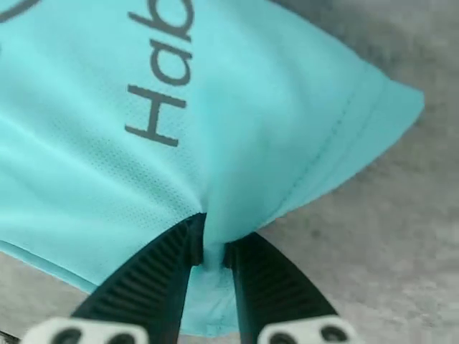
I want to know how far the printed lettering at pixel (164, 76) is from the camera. 11.1 cm
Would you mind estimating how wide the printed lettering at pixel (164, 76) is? 1.4 cm
